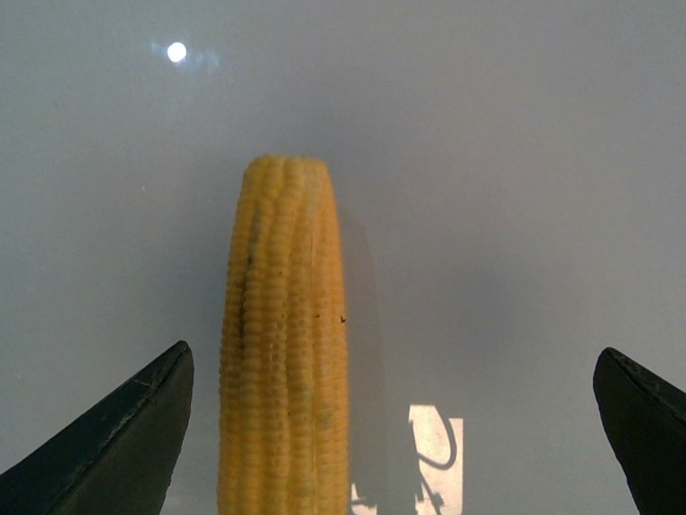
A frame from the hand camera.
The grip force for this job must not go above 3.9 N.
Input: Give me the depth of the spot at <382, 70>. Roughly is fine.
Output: 245 mm
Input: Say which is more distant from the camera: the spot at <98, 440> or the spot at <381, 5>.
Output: the spot at <381, 5>
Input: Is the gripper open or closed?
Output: Open
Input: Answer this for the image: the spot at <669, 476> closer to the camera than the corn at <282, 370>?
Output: yes
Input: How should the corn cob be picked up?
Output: Grip it gently across its narrow sides so the kernels aren't crushed.
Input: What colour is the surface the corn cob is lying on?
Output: Grey
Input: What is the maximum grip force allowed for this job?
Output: 3.9 N
